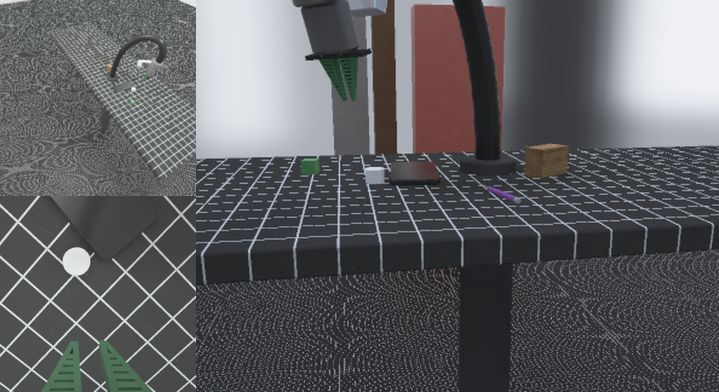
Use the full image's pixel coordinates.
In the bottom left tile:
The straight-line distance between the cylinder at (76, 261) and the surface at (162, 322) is 12.6 centimetres.
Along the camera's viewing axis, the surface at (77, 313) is 23.7 centimetres out.
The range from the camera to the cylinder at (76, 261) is 20.6 centimetres.
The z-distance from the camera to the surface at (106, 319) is 24.4 centimetres.
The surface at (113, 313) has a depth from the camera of 24.5 centimetres.
